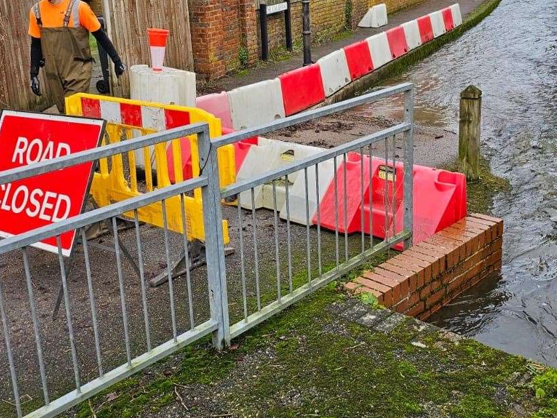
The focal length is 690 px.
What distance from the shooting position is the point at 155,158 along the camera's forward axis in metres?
5.03

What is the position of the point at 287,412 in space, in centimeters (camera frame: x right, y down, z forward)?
(4, 86, 301)

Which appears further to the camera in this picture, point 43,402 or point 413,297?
point 413,297

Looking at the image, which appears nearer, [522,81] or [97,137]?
[97,137]

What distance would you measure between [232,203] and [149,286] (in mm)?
1375

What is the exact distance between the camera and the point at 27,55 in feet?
26.7

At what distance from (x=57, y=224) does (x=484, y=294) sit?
3.30 metres

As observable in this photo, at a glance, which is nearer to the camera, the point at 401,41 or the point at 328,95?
the point at 328,95

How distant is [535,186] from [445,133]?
160cm

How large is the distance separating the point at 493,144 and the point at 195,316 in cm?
573

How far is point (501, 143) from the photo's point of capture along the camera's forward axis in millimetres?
8526

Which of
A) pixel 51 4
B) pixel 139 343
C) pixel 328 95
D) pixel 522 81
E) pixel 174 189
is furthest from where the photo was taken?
pixel 522 81

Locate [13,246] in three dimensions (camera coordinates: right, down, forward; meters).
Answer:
(-0.96, 0.13, 2.60)

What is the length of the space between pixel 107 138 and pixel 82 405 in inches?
90.1

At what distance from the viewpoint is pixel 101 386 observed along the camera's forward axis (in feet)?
9.90

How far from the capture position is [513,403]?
9.84ft

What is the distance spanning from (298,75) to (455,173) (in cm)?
474

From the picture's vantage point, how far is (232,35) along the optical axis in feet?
38.0

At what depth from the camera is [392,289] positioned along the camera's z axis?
13.3ft

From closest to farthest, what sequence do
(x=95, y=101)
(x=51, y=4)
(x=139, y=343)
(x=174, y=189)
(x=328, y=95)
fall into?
(x=174, y=189) < (x=139, y=343) < (x=95, y=101) < (x=51, y=4) < (x=328, y=95)

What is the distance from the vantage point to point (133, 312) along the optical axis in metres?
4.03

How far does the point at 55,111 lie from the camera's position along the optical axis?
7.94 m

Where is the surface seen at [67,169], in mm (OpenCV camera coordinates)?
(-1105, -212, 3725)
